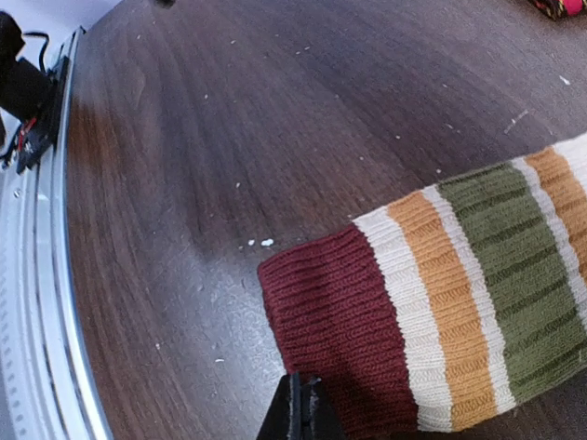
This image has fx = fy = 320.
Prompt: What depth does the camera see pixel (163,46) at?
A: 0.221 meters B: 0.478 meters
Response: A: 0.221 meters

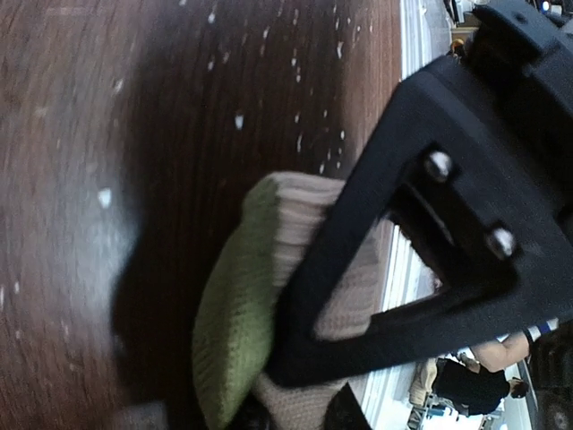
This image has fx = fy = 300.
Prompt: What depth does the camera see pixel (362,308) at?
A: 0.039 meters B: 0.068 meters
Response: B: 0.068 meters

